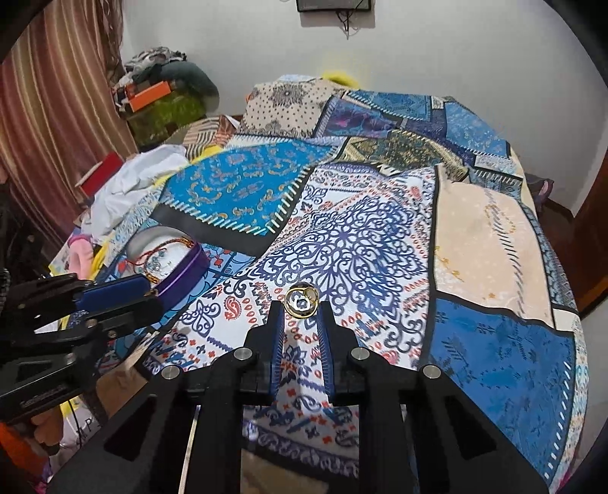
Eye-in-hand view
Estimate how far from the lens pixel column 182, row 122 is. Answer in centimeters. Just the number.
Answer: 132.6
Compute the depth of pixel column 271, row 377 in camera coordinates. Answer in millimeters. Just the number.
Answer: 71
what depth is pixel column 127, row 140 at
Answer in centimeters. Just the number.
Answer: 128.7
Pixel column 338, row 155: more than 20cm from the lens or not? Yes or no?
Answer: Yes.
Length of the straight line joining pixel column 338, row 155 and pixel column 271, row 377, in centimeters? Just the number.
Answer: 38.4
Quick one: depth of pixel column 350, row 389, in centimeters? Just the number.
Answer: 6.7
